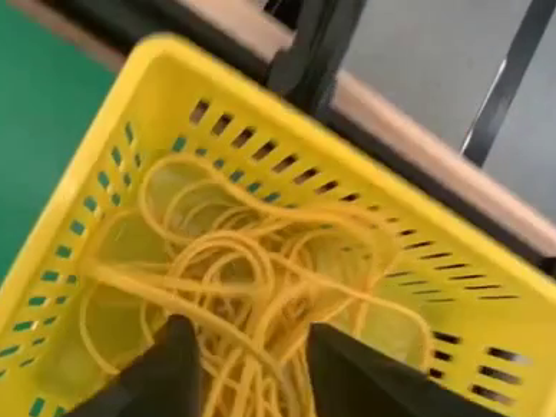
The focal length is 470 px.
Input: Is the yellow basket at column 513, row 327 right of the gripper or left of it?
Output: Right.
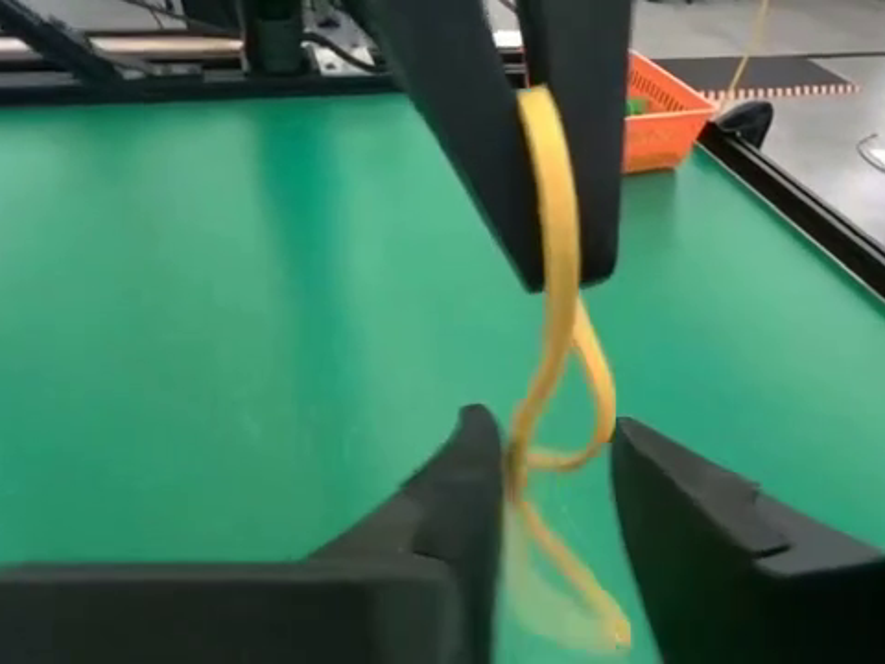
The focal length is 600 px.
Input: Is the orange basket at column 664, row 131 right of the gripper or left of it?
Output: Right.
